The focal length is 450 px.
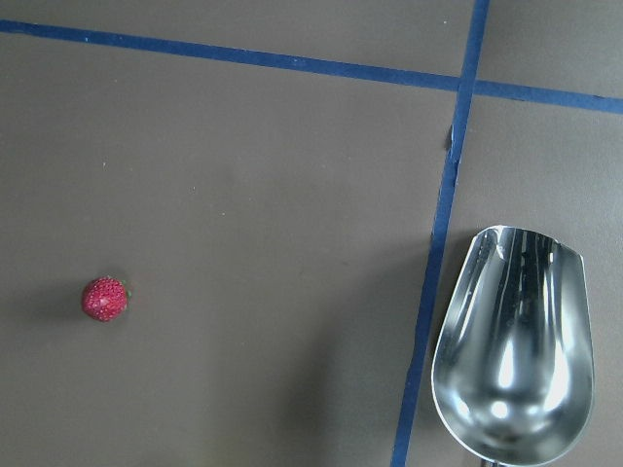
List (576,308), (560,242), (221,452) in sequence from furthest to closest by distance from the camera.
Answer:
1. (221,452)
2. (560,242)
3. (576,308)

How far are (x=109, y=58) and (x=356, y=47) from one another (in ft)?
0.61

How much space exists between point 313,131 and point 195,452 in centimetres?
25.5

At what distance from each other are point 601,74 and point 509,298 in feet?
0.54

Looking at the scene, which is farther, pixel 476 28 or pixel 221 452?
pixel 221 452

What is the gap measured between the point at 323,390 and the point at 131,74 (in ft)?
0.90

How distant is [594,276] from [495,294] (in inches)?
2.84

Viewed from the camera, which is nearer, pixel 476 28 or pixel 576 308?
pixel 576 308

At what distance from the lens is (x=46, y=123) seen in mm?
347

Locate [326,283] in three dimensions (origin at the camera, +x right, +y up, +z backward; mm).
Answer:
(10, -37, -325)

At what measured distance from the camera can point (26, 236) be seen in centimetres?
35.1

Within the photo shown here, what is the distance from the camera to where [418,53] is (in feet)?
1.03

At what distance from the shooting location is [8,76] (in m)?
0.35

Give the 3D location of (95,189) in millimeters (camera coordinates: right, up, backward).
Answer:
(-165, 33, -344)

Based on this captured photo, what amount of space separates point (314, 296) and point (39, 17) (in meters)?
0.30

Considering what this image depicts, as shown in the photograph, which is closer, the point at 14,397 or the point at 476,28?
the point at 476,28

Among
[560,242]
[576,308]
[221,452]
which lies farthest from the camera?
[221,452]

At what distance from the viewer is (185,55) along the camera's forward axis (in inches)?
13.14

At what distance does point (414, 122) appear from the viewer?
0.32 meters

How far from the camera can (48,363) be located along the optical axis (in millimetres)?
350

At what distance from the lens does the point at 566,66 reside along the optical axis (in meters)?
0.30

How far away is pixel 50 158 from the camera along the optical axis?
0.35 meters

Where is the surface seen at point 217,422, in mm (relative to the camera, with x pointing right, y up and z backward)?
(-71, -142, -336)
